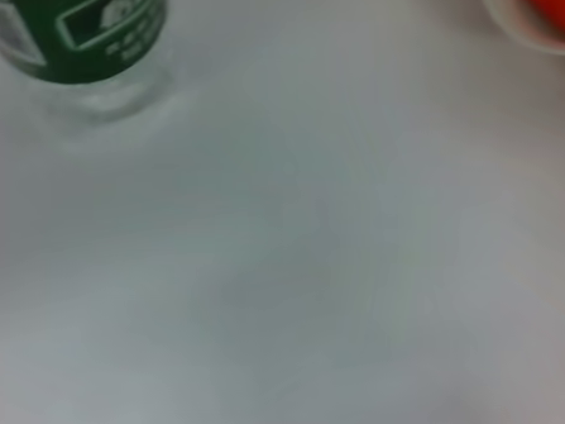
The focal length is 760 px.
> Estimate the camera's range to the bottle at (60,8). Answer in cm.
Approximately 20.6 cm
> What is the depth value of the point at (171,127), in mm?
Approximately 270 mm
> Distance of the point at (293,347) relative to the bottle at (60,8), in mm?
Approximately 123 mm
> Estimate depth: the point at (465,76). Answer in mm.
Approximately 279 mm
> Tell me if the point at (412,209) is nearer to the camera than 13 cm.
No
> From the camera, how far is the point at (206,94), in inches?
Approximately 10.8 in
